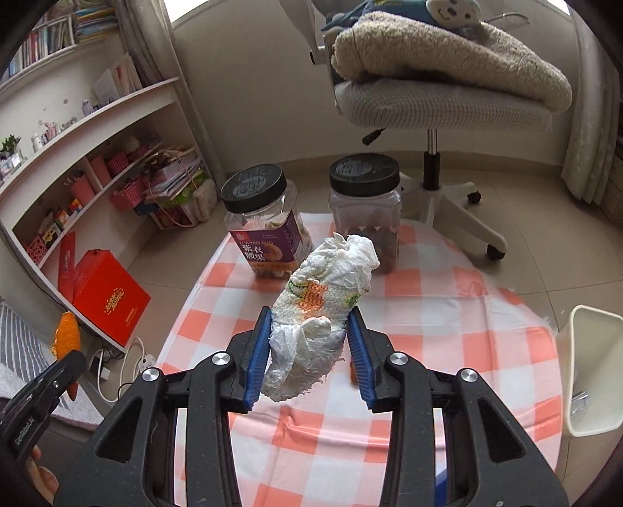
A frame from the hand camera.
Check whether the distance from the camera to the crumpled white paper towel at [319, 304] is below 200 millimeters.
Yes
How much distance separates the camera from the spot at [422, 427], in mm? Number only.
45
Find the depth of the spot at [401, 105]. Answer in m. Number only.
0.272
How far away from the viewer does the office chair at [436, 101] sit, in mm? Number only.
259
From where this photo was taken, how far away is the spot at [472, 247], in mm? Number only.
661
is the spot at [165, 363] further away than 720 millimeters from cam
No
